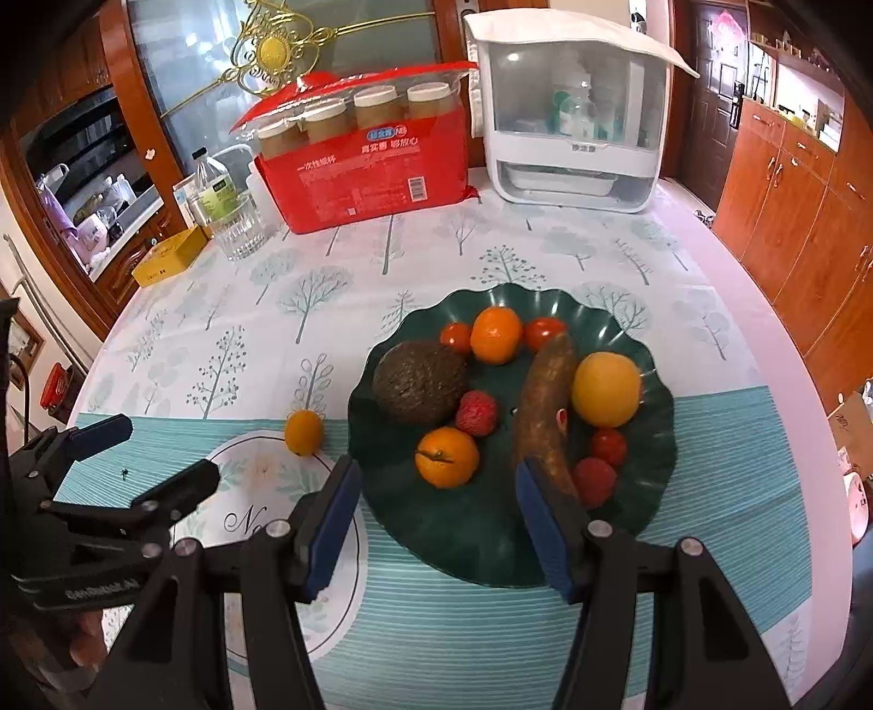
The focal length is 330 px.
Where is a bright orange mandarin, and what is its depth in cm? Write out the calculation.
Location: (498, 331)
Opposite edges: (486, 363), (505, 307)
Size in pixels = sqrt((505 - 486)**2 + (363 - 307)**2) = 59 px
True size ~ 4.5 cm
Distance from the camera = focal length * true size / size in pixels = 330 * 4.5 / 59 = 25.2 cm
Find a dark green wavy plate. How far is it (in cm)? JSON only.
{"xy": [468, 531], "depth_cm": 19.2}
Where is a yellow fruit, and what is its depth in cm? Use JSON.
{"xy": [607, 385], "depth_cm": 19.8}
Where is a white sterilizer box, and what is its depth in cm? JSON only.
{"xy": [589, 141], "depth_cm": 31.1}
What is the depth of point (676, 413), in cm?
22.5
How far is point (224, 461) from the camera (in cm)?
25.2
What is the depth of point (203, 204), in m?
0.465
